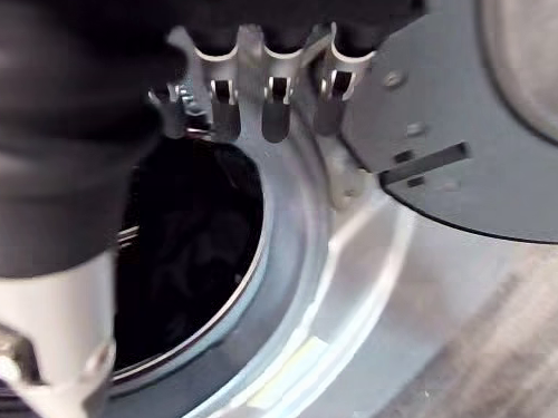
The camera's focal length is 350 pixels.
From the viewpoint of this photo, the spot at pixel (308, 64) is 18.2 cm away.
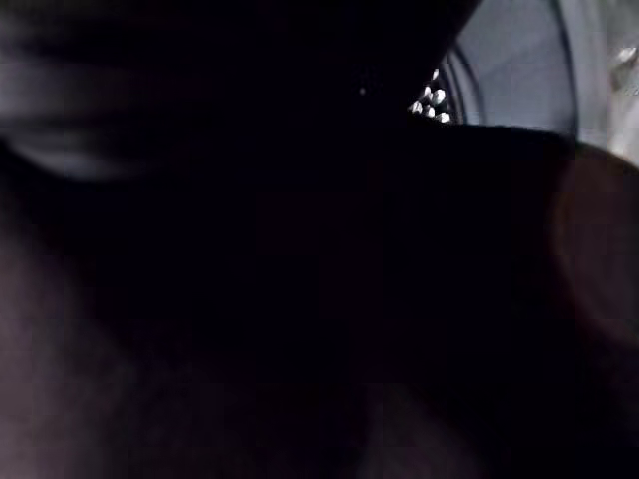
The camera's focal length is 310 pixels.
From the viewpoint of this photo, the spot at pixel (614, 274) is 7.7 cm away.
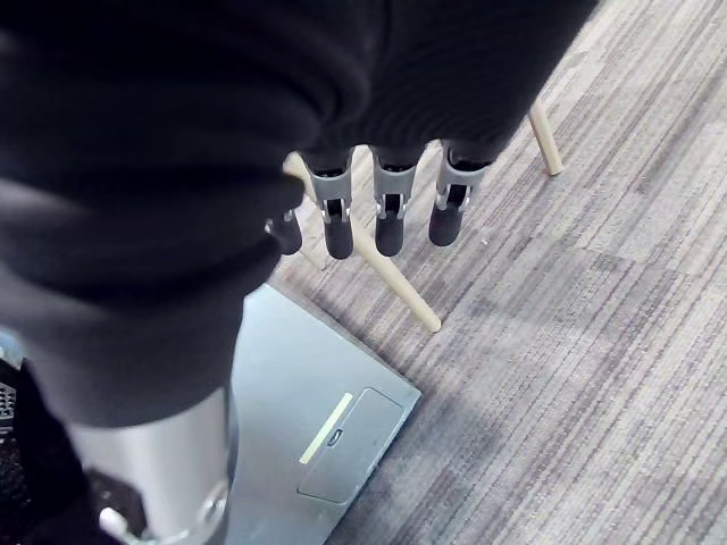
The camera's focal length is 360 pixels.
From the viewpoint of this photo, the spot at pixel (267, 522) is 39.7 cm away.
